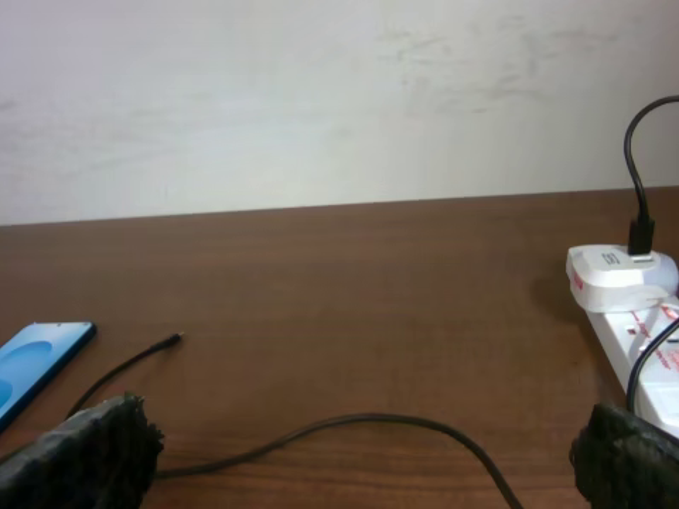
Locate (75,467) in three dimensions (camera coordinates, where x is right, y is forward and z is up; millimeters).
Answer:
(-44, 80, -36)

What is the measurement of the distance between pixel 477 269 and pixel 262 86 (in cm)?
34.8

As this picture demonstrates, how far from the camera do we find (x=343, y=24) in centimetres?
53.1

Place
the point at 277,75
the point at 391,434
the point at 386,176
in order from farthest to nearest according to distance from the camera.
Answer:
1. the point at 386,176
2. the point at 277,75
3. the point at 391,434

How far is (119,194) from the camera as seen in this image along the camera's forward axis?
68.3 centimetres

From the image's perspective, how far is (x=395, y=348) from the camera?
367mm

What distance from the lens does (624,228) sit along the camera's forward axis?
485 millimetres

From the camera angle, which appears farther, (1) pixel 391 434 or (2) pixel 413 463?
(1) pixel 391 434

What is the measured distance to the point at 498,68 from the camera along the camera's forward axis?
1.737 feet

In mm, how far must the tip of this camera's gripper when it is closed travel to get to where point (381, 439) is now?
218

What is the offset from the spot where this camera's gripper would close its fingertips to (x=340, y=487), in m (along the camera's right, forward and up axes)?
(-0.005, 0.174, -0.102)

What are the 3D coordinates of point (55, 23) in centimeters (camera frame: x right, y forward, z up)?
(-34.4, 57.7, 28.2)

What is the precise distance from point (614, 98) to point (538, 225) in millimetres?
185

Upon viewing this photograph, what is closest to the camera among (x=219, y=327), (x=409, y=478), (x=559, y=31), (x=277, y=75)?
(x=409, y=478)

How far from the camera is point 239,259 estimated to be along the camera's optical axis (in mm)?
542

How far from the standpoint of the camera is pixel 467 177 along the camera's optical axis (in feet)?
1.966

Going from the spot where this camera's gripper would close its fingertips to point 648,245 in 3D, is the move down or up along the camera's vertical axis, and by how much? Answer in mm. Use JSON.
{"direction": "up", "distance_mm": 41}

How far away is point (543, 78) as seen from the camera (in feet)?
1.731

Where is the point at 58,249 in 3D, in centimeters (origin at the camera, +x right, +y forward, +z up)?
(-37.2, 63.3, 0.7)

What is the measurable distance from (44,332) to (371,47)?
1.492 feet

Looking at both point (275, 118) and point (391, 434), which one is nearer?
point (391, 434)

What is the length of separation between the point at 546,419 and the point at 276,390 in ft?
0.621

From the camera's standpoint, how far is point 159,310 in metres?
0.466

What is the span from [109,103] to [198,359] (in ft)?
1.338

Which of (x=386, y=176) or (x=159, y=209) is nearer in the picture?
(x=386, y=176)

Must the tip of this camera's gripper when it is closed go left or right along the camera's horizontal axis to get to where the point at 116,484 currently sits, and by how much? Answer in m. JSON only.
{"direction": "left", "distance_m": 0.049}

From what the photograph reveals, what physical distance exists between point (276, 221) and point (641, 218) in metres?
0.431
